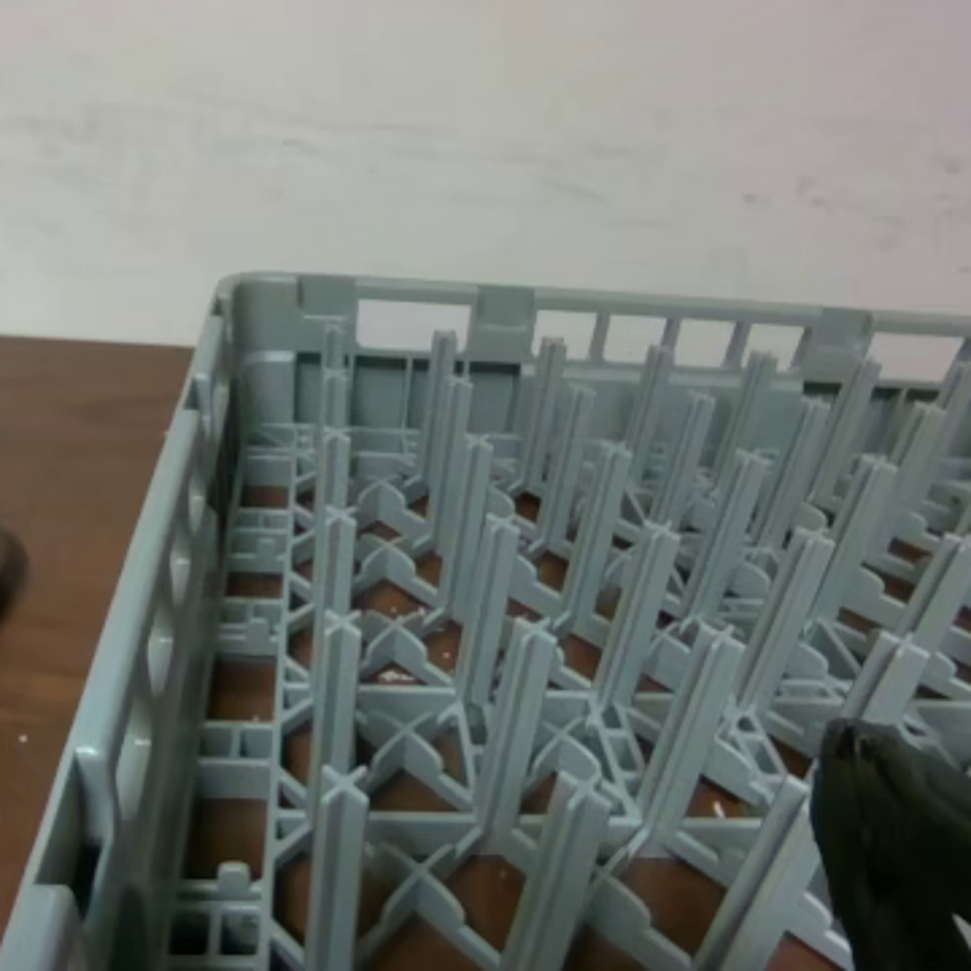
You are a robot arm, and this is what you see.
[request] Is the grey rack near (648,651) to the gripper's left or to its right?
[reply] Right
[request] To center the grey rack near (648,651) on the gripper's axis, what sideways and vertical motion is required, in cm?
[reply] Right 10 cm and down 11 cm
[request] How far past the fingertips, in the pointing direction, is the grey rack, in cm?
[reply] 19 cm
